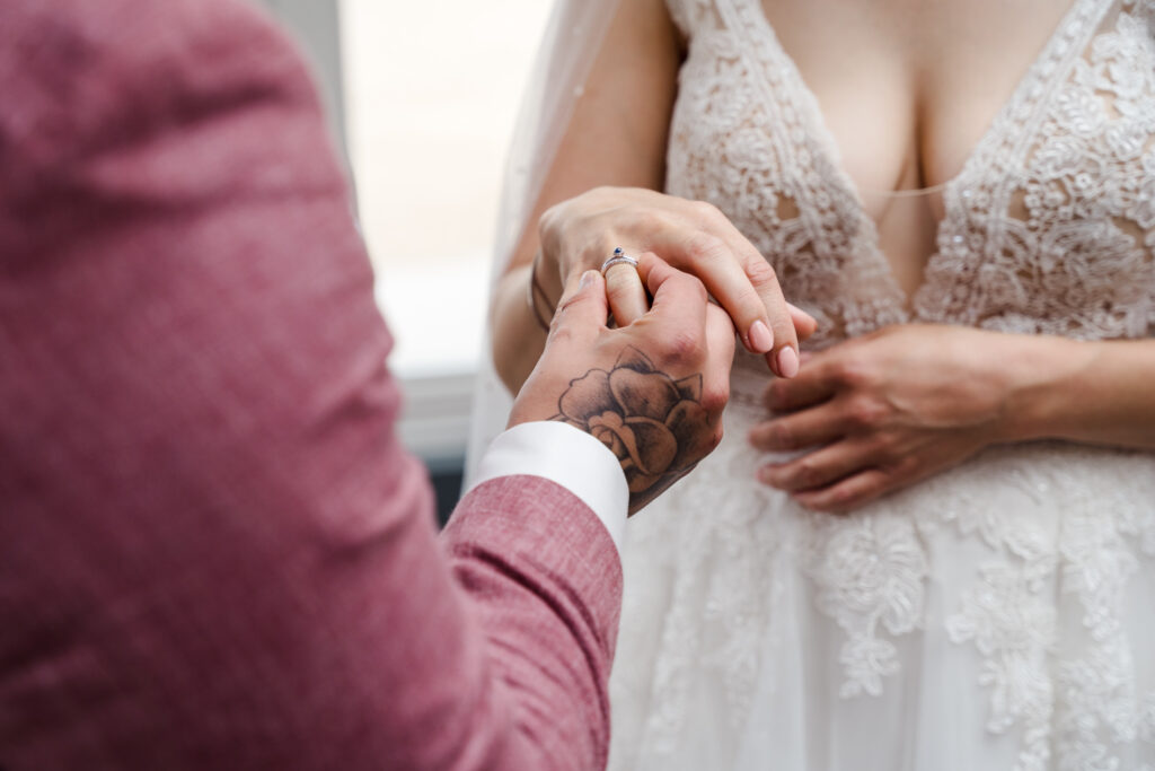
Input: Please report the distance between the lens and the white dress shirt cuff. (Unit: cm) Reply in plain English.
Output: 60.7 cm from the camera.
